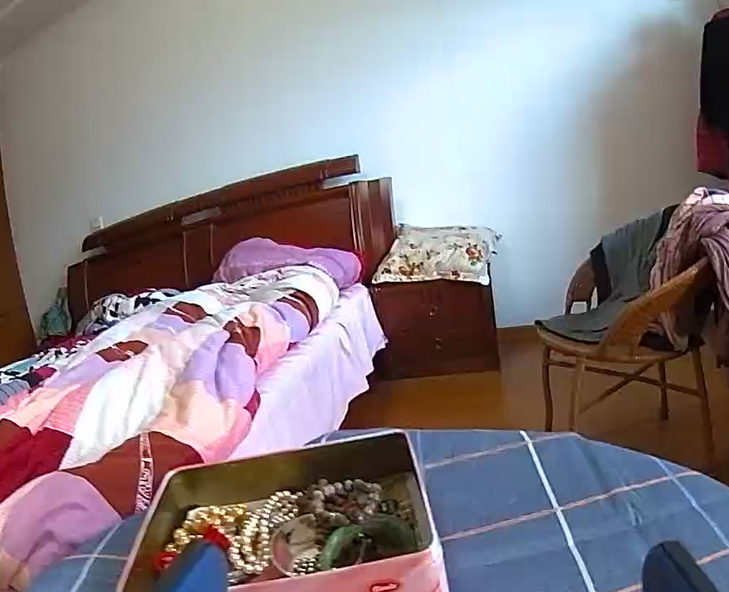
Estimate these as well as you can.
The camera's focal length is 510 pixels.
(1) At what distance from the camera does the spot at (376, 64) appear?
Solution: 2.42 meters
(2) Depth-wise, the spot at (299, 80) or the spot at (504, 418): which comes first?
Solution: the spot at (504, 418)
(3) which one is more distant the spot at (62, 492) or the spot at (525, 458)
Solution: the spot at (62, 492)
